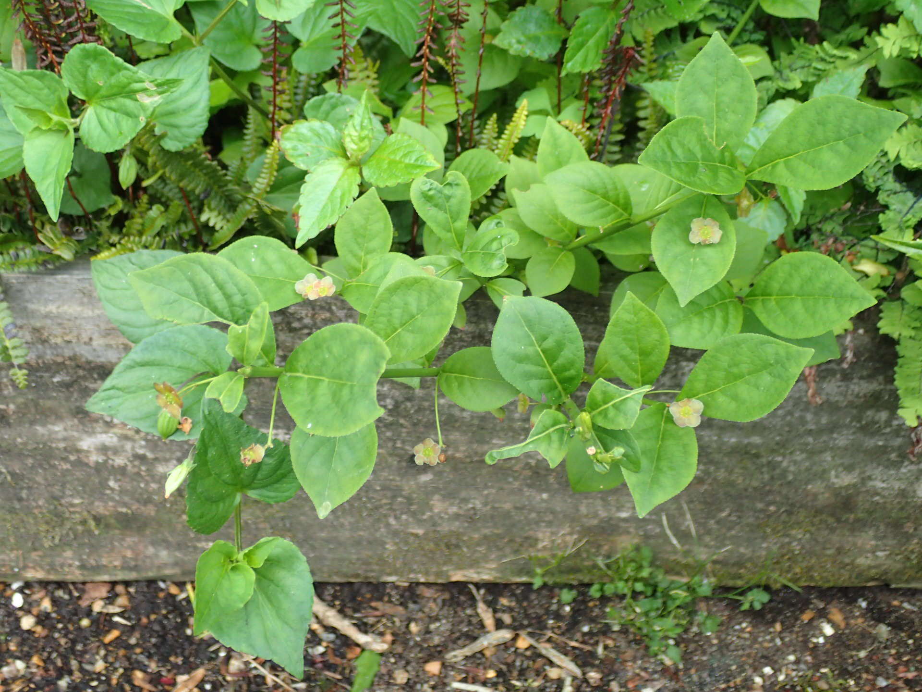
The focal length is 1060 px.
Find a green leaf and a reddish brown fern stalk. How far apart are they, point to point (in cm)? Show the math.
Green leaf: at (822, 143), depth ~ 46.9 cm
Reddish brown fern stalk: at (274, 71), depth ~ 56.1 cm
Offset in the image plane ~ 26.4 cm
Depth offset = 56.1 - 46.9 = 9.2 cm
Straight-line distance = sqrt(offset in the image plane**2 + depth offset**2) = sqrt(26.4**2 + 9.2**2) = 28.0 cm
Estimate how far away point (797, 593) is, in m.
0.767
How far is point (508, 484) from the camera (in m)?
0.691
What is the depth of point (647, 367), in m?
0.501
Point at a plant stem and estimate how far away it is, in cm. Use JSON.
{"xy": [624, 224], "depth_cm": 53.3}
